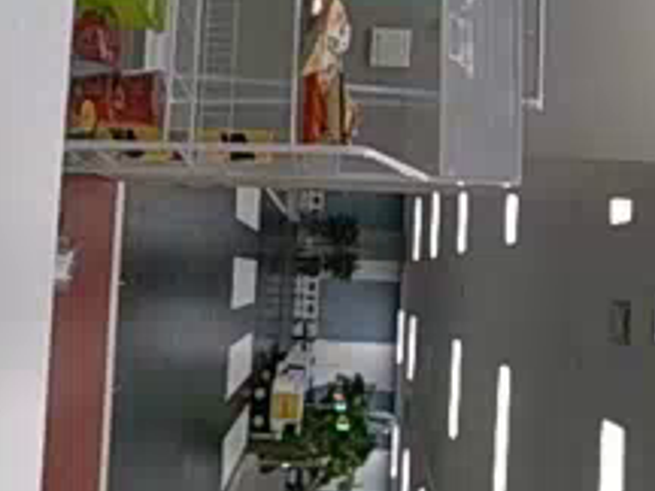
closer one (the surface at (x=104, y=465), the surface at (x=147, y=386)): The surface at (x=104, y=465).
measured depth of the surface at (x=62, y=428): 2.61 meters.
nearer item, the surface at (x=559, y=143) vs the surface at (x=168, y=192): The surface at (x=559, y=143).
